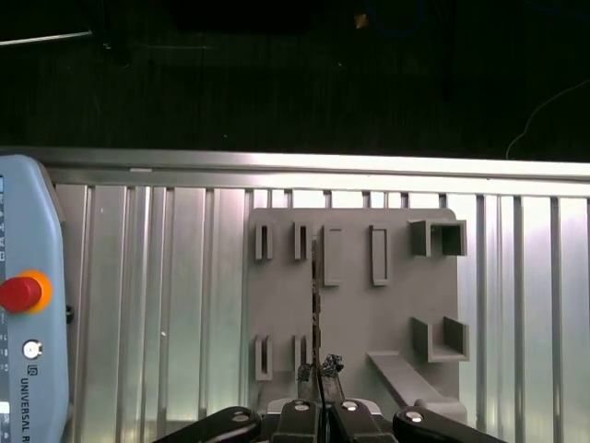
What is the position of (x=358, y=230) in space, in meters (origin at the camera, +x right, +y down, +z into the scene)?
(0.063, 0.004, 0.361)

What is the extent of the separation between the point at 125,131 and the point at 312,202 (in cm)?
96.6

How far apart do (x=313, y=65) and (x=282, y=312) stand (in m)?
0.996

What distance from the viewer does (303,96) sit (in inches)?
45.07

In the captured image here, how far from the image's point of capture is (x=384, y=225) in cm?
35.0

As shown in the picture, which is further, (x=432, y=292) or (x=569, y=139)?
(x=569, y=139)

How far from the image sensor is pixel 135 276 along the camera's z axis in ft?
1.178

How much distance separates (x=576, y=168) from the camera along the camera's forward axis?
1.238 ft

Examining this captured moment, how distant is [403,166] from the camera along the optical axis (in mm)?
371

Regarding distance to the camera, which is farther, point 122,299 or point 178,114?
point 178,114

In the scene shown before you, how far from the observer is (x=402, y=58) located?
1.165 m

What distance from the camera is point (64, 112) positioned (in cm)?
112.0

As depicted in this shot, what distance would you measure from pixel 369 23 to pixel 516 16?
498mm

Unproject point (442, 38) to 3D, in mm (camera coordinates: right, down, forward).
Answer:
(485, -611, 1176)

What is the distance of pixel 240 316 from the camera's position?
36.0 centimetres

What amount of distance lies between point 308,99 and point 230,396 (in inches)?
38.41

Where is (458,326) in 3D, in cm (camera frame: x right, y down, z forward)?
(15.0, 9.1, 33.1)

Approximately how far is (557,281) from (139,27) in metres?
1.274

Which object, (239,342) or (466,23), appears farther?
(466,23)

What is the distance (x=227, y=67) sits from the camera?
3.737 feet

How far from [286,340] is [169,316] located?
118 mm
